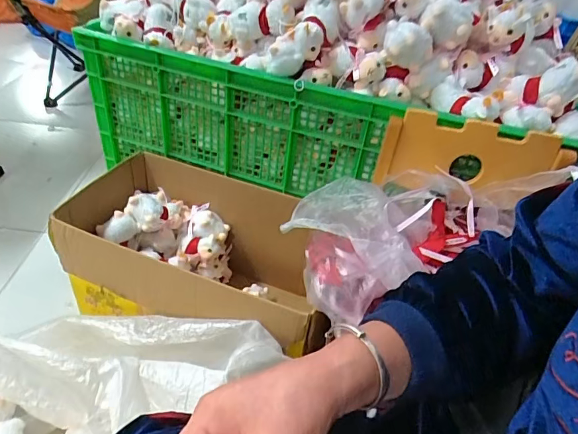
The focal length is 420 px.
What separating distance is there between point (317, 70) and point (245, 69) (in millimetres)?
132

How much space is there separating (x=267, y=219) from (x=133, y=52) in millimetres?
436

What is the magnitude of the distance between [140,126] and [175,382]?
60.5cm

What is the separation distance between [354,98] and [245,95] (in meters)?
0.208

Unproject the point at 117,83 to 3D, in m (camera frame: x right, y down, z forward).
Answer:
(-0.365, -0.283, 0.893)

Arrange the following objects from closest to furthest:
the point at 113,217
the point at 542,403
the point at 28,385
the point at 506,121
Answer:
the point at 542,403
the point at 28,385
the point at 506,121
the point at 113,217

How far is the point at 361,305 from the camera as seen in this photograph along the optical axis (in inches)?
24.72

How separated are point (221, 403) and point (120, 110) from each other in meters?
0.837

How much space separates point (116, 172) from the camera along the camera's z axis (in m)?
0.915

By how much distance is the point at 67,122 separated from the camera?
5.451 feet

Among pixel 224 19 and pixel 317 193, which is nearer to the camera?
pixel 317 193

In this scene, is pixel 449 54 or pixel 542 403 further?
pixel 449 54

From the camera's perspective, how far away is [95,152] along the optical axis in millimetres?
1556

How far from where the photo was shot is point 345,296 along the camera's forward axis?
2.096 feet

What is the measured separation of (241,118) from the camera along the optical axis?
2.789 ft

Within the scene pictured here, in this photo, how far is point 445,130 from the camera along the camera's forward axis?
2.264 feet

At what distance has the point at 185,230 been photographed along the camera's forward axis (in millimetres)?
981

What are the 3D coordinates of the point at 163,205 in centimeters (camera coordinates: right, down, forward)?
(-28.1, -2.5, 94.0)

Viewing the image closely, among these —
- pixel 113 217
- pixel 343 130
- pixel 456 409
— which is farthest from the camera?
pixel 113 217

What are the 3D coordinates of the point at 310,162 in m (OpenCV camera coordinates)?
(0.042, -0.110, 0.865)

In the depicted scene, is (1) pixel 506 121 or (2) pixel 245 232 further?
(2) pixel 245 232

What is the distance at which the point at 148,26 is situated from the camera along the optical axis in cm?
86.8

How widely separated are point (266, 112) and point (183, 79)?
0.570ft
